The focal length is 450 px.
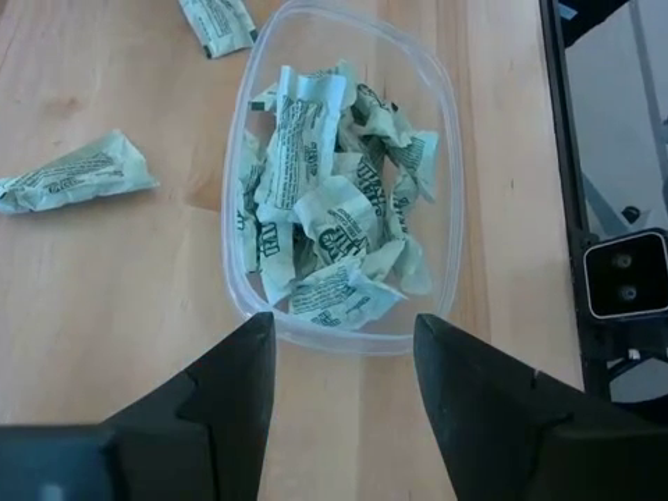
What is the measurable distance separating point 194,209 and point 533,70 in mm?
266

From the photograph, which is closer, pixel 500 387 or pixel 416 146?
pixel 500 387

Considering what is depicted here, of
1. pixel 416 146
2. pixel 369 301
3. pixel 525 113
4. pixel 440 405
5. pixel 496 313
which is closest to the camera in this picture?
pixel 440 405

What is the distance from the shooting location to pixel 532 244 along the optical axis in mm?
275

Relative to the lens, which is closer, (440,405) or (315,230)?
(440,405)

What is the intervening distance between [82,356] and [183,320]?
38mm

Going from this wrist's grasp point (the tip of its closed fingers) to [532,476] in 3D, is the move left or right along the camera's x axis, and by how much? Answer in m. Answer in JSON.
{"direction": "right", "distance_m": 0.024}

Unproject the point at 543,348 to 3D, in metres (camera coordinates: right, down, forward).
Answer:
(0.115, 0.054, 0.255)

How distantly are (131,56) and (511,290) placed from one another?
228 mm

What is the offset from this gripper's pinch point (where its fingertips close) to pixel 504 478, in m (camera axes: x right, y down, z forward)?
(0.023, 0.015, -0.040)

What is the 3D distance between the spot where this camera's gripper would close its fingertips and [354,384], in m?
0.099

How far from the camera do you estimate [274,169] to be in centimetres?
16.4

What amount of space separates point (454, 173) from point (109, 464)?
0.253 metres

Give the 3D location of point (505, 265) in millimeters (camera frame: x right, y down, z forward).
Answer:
(97, 8, 261)

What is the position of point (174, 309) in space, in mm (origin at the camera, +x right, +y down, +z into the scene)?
(-64, 24, 177)

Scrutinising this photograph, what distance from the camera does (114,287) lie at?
169mm

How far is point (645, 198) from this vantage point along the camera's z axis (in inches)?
68.19

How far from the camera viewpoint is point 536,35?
13.38 inches

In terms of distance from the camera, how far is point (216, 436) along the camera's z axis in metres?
0.059

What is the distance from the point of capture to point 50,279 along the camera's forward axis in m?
0.160

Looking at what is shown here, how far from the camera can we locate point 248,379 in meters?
0.075

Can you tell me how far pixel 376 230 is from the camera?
0.605ft

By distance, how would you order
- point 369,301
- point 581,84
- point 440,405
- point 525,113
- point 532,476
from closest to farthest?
point 532,476 → point 440,405 → point 369,301 → point 525,113 → point 581,84

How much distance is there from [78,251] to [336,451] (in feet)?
0.433

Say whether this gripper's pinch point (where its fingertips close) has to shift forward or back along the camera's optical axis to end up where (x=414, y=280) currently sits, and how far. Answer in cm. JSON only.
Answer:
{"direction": "forward", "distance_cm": 7.3}

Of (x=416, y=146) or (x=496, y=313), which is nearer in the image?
(x=416, y=146)

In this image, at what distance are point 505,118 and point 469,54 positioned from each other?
0.049m
